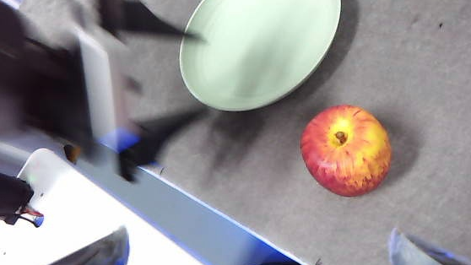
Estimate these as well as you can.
The scene depth at the apple near (346, 151) is 0.289 metres.
The width across the apple near (346, 151) works out to 0.075 metres.
Along the camera's viewing axis, the plate near (260, 35) is 0.451 metres out.
